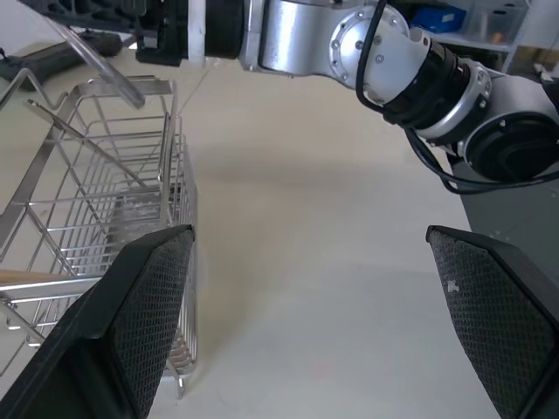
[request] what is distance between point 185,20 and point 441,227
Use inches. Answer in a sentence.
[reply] Taking depth into account, point 185,20 and point 441,227 are 6.9in apart.
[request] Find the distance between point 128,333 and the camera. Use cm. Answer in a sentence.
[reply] The z-distance from the camera to point 128,333 is 6.3cm.
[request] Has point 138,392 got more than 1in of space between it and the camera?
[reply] yes
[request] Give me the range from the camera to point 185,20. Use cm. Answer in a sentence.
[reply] Seen from the camera, point 185,20 lies at a depth of 19.3cm.
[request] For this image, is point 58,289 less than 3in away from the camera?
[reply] no
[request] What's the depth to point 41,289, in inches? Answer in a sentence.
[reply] The estimated depth of point 41,289 from the camera is 5.9in.
